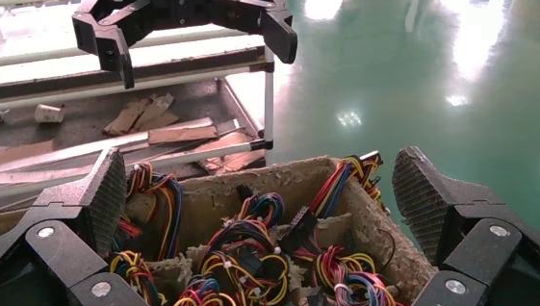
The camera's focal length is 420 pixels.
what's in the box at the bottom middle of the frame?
bundles of multicoloured wires
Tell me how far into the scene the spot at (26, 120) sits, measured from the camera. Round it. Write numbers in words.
One hundred fifty-five centimetres
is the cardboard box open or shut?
It's open at the top.
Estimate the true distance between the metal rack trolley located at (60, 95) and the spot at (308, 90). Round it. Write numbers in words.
One hundred ninety-nine centimetres
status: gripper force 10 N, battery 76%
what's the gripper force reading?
10 N
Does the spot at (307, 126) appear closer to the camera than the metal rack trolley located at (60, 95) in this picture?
No
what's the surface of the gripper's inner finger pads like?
They're black with a fine textured grid of small bumps.
